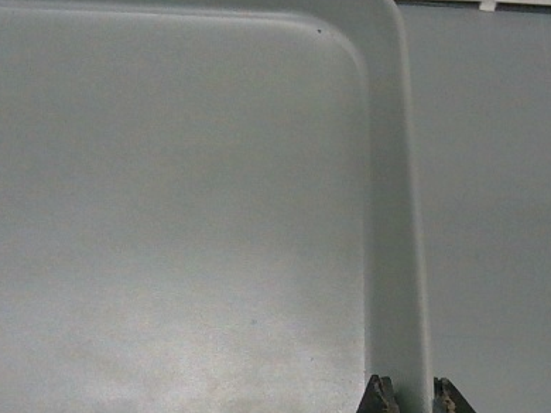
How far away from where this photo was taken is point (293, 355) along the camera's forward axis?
0.353ft

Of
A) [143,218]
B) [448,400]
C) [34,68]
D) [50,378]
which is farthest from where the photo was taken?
[34,68]

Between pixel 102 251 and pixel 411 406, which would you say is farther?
pixel 102 251

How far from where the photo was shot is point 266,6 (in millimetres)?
152

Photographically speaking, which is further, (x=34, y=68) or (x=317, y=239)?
(x=34, y=68)

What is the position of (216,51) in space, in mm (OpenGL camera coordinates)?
(-14, 38, -147)

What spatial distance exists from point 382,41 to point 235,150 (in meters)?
0.04

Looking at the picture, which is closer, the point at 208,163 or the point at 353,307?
the point at 353,307

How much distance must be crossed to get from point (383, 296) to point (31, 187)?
0.272 ft

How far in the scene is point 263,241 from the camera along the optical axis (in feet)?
0.41

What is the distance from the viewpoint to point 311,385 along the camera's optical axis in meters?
0.10

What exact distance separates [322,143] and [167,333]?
0.06m

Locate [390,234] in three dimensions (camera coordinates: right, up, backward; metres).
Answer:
(0.024, -0.006, -0.116)

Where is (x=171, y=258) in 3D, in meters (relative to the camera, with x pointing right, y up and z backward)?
(-0.021, -0.011, -0.123)

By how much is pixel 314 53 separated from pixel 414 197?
0.05 metres

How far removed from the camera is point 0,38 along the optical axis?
0.504 feet

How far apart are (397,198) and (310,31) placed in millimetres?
54

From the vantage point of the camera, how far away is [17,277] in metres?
0.12

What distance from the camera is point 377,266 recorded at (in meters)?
0.12

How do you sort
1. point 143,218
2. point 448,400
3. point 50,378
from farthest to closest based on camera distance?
point 143,218 → point 50,378 → point 448,400

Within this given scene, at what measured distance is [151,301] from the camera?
117mm

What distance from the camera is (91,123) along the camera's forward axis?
14.8cm
